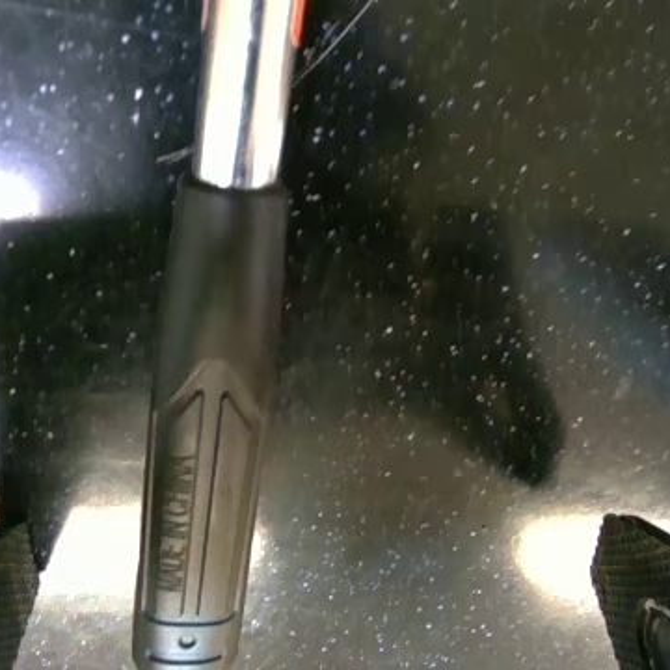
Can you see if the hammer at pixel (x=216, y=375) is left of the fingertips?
yep
